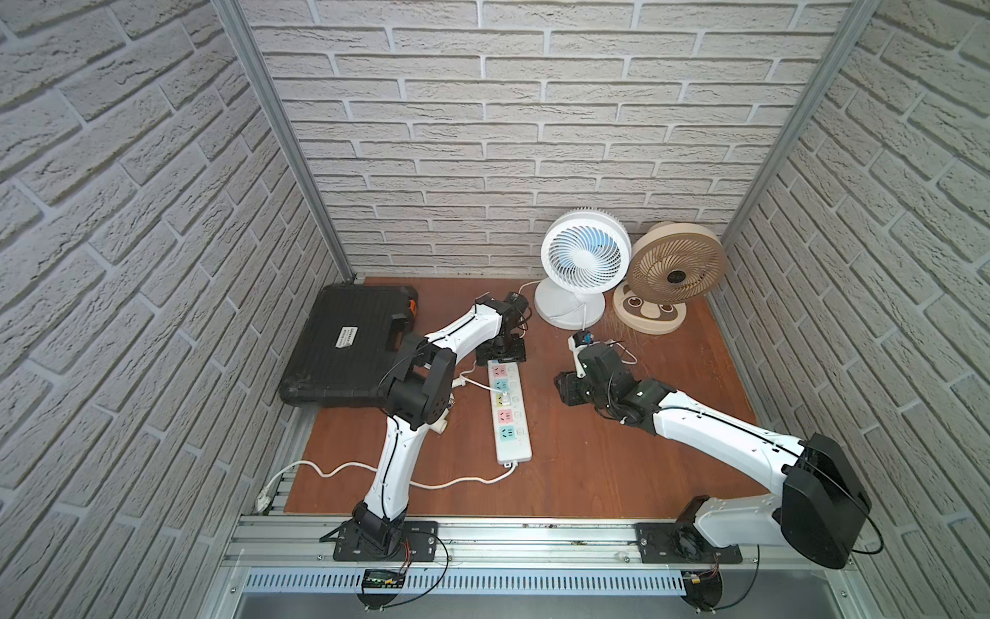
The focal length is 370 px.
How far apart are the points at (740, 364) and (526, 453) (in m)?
0.702
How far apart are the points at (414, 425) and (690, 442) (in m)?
0.417
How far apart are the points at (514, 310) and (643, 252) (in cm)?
37.4
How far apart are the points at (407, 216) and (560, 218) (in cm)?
45.8
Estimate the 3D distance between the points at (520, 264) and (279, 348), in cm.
72.2
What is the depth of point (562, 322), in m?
1.079
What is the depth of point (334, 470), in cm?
81.7
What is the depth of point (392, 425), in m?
0.610
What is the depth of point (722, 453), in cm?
50.3
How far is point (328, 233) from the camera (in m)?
1.100
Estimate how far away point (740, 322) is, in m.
1.084
